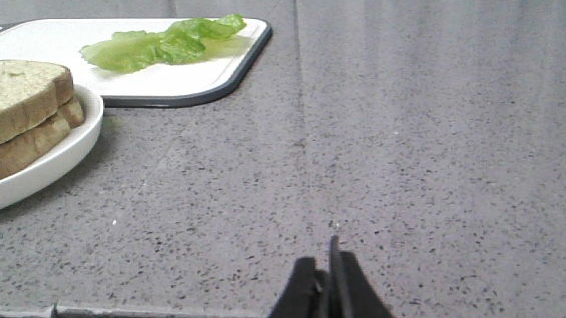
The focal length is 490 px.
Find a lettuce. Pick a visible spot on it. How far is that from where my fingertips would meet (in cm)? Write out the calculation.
Where the fingertips would meet: at (330, 293), depth ≈ 11.7 cm
Lettuce: at (130, 52), depth ≈ 43.8 cm
Ahead = object depth − fingertip depth = 43.8 − 11.7 = 32.1 cm
Right of the fingertips ≈ -16.8 cm
Down from the fingertips ≈ -12.6 cm
Straight-line distance = √(ahead² + right² + down²) = √(32.1² + (-16.8)² + (-12.6)²) = 38.4 cm
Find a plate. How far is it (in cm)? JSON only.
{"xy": [67, 154], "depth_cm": 28.1}
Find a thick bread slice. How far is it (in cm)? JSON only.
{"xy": [34, 87], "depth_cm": 31.5}
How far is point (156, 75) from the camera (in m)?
0.43
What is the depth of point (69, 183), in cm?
29.0
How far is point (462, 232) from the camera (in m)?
0.24
